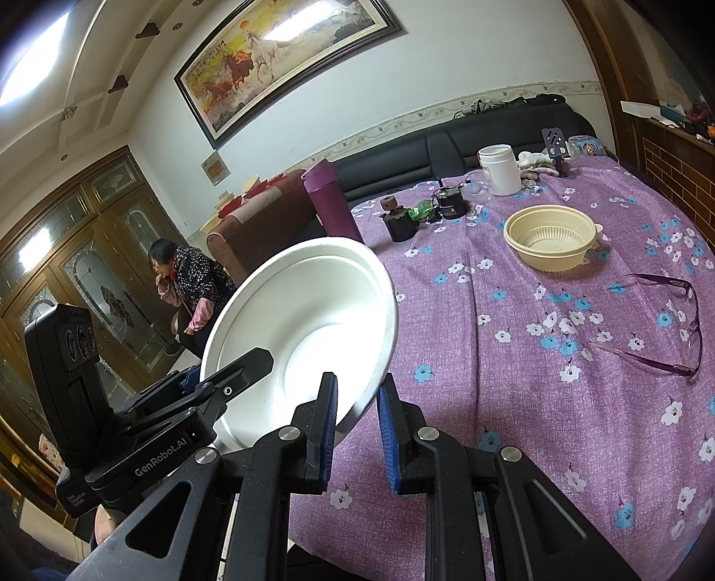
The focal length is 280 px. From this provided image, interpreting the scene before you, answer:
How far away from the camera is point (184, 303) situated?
64.14 inches

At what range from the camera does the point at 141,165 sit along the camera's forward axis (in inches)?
92.46

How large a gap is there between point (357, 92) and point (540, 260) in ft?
5.897

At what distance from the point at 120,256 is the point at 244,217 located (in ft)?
6.726

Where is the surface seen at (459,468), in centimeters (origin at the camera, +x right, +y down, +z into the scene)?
(2.9, 4.3, 6.1)

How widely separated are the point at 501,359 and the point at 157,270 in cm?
191.5

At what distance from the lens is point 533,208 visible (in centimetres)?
34.4

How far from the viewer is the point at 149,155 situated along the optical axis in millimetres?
2217

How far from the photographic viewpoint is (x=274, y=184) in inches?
66.48

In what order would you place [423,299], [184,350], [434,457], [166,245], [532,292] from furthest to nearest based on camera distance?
[184,350] → [166,245] → [423,299] → [532,292] → [434,457]

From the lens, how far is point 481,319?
1.009ft

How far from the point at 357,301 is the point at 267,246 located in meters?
1.540

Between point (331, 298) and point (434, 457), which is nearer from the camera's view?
point (434, 457)

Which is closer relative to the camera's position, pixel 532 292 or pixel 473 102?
pixel 532 292

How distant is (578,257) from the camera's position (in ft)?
0.855

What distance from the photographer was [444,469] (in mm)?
62

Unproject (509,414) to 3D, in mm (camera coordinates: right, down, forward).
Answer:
(141, 95, 206)
